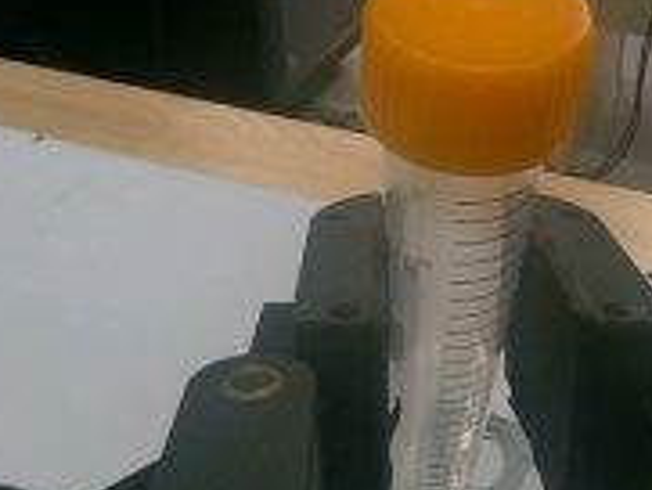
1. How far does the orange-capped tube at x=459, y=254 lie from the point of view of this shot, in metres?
roughly 0.075 metres
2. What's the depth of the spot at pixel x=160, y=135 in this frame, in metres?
roughly 0.487 metres
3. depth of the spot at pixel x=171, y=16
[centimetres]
roughly 152.6 centimetres
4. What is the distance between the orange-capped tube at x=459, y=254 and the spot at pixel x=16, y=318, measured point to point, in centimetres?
roughly 29.2 centimetres
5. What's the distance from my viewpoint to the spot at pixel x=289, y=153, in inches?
roughly 18.3 inches
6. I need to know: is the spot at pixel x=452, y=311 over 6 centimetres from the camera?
yes
